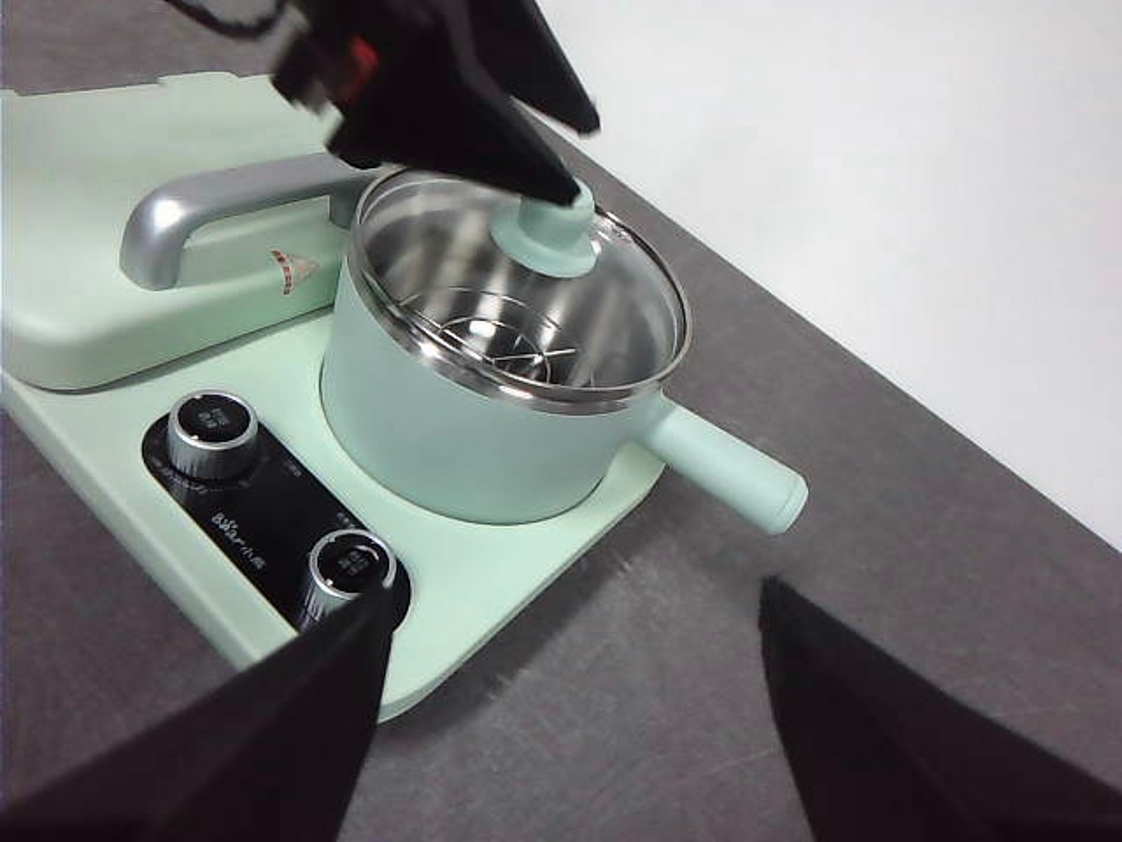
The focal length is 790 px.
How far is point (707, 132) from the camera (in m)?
0.731
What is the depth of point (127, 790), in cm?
7.1
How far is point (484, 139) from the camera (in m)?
0.260
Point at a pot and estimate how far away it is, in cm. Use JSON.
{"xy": [453, 306], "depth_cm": 40.4}
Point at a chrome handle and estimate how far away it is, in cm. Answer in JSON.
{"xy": [177, 209], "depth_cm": 32.4}
